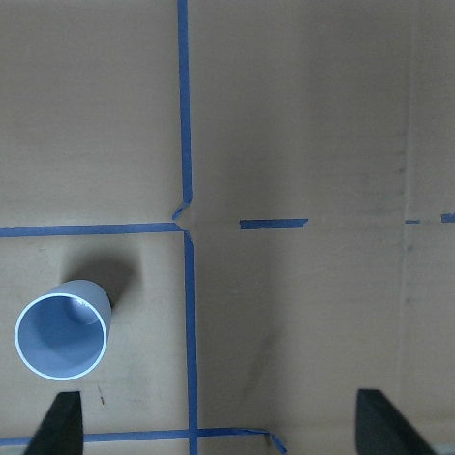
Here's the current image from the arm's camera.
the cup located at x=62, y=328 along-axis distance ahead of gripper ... 0.30m
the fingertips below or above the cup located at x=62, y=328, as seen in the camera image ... below
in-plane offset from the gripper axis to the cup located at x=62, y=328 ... left 0.14m and down 0.07m
